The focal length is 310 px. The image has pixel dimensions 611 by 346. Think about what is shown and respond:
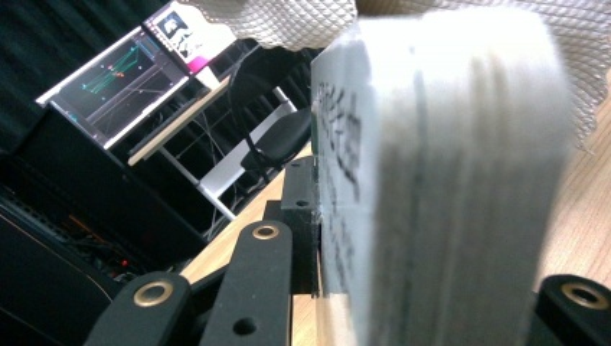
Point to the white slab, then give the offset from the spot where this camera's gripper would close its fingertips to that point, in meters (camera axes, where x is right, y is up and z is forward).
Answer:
(446,179), offset (0.009, 0.007, -0.072)

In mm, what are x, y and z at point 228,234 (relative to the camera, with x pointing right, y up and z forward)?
(-123, -97, 502)

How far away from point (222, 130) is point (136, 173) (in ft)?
2.307

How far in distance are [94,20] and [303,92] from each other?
1274 mm

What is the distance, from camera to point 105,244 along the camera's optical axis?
1.738 metres

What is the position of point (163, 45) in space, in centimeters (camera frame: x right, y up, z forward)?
(-76.6, 69.2, 167.9)

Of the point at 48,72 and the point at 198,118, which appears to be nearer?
the point at 48,72

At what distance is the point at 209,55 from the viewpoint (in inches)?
70.90

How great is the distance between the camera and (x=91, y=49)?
64.59 inches

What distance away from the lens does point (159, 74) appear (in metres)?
1.685

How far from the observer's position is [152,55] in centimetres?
167.0

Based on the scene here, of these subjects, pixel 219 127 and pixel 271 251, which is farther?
pixel 219 127

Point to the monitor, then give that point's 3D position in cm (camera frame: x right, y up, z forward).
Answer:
[136,71], at (-88.6, 53.5, 162.7)

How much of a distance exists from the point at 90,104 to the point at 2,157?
1.604 ft

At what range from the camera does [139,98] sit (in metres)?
1.631

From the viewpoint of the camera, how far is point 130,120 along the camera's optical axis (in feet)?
5.258

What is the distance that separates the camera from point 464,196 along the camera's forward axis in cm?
4.2

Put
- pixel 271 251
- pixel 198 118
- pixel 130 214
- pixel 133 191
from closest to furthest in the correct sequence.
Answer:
pixel 271 251 < pixel 133 191 < pixel 130 214 < pixel 198 118

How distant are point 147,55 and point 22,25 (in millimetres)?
548
